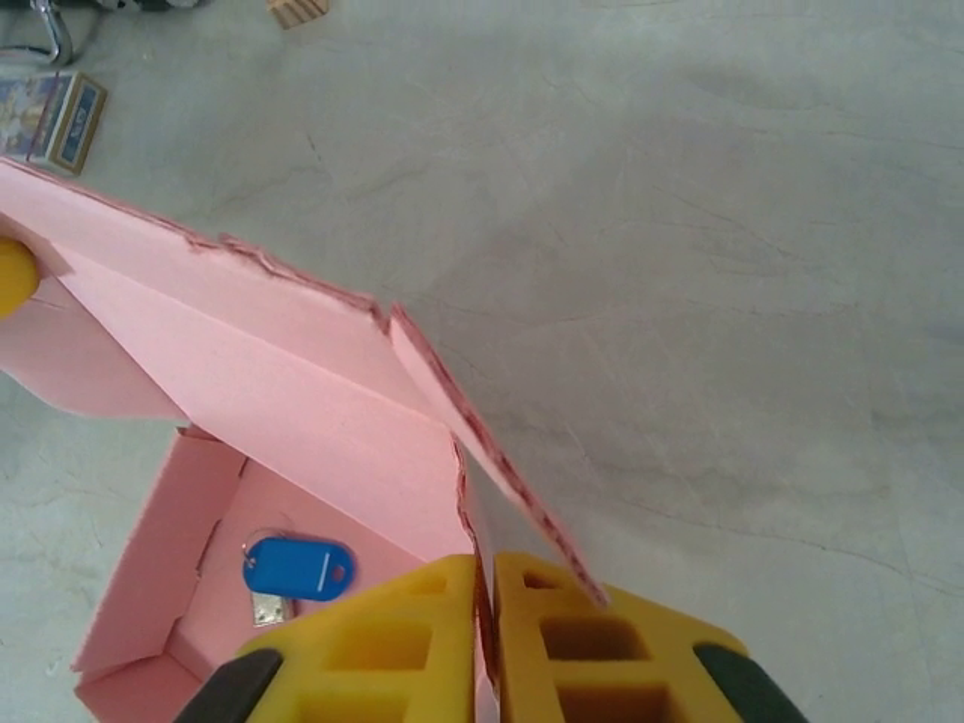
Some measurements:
Suppose the arm on whichever side of the frame is closer handles the box at (51, 109). Is that the left-side arm?
Answer: Yes
Counting everything to the gripper's left as seen by the camera, is the blue tag at (295, 568) one of the things counted?
Answer: Yes
If the camera wanted to lean toward the blue tag at (295, 568), which way would it lean, left or right?
Answer: Left
Moving the box at (51, 109) which way, right or left, would make it less off-centre in the picture?
Answer: Right
